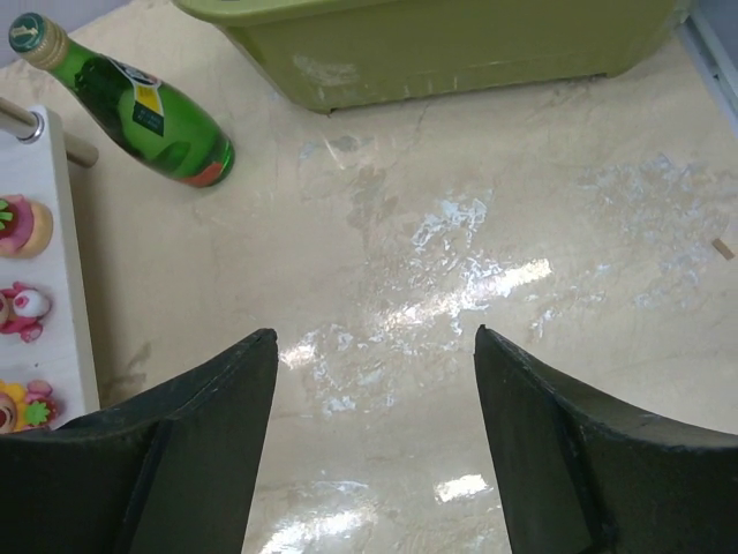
Depth of the point at (445,95) from the viewer? Tell me briefly.
Approximately 40.0 centimeters.

Say how far the point at (256,54) is from the beige tabletop at (461,266). Tell me briefly.
approx 22.0 centimeters

What's the length of the vector from the dark green bottle at (150,115) to the point at (461,207)? Tell me briefly.
roughly 25.0 centimeters

Tell me the distance between the point at (275,509) and the point at (144,453). Tell me briefly.
I'd say 35.8 centimeters.

Quick one: depth of the dark green bottle at (150,115)? Tell me briefly.
Maybe 32.7 centimeters.

